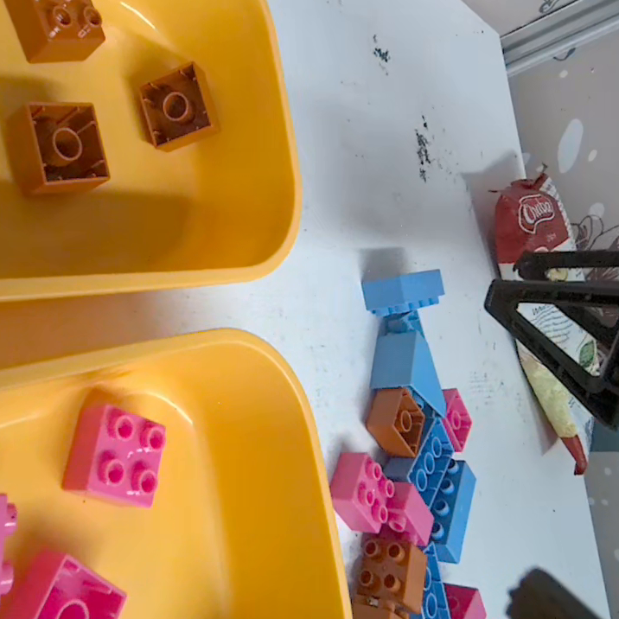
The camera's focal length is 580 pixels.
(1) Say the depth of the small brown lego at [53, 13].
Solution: About 24.6 cm.
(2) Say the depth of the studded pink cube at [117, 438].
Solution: About 22.7 cm.
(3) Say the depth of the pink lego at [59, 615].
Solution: About 19.8 cm.
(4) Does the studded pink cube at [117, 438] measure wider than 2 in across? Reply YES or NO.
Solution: NO.
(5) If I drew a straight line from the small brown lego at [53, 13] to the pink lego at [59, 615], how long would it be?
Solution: About 21.7 cm.
